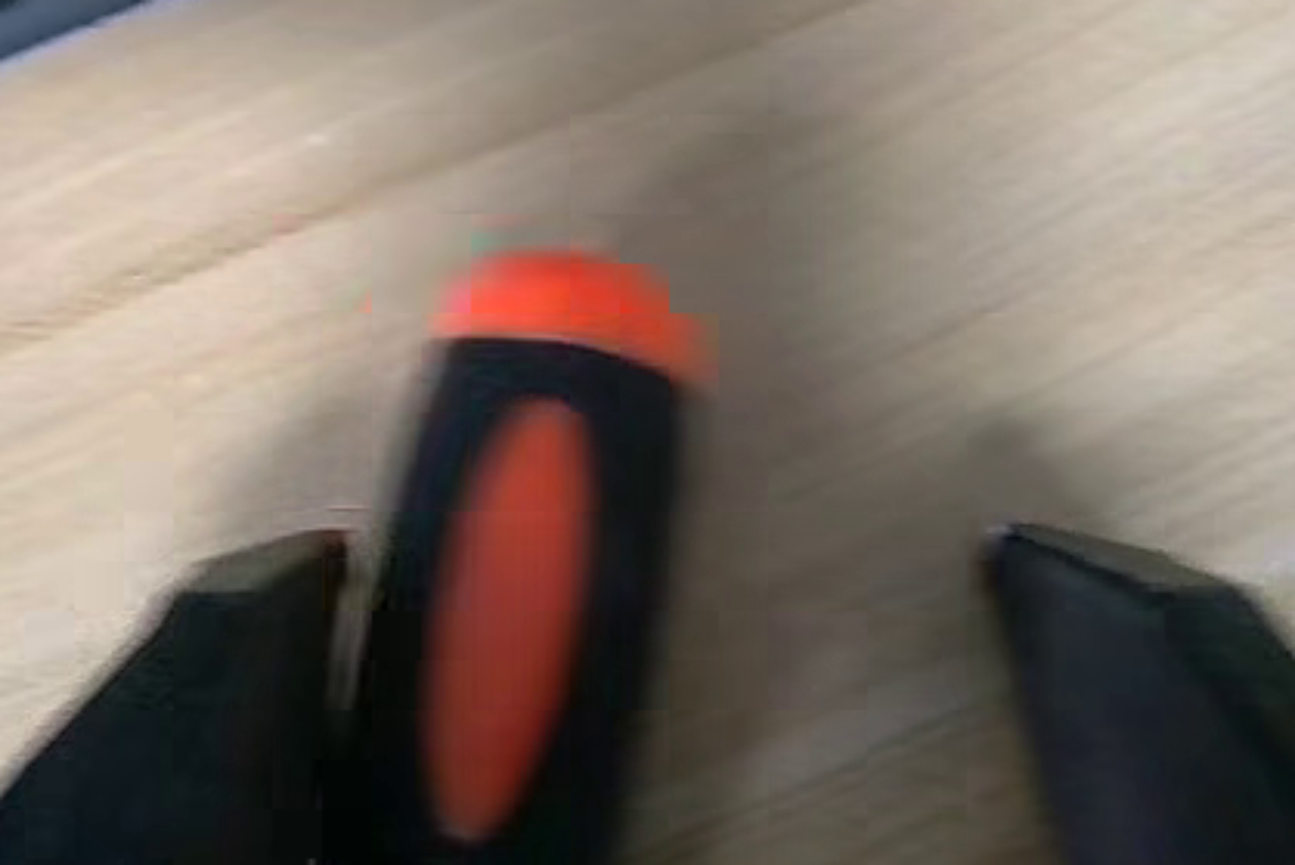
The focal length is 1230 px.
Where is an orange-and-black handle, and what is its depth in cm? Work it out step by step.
Location: (478, 785)
Endpoints: (367, 642), (640, 702)
Size in pixels = √((640 − 367)² + (702 − 642)²) = 280 px
Actual size ≈ 2.2 cm
Depth = focal length × actual size / size in pixels = 1230 × 2.2 / 280 = 9.7 cm
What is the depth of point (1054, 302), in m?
0.12
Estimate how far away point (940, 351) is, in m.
0.12
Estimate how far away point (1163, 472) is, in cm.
11.3
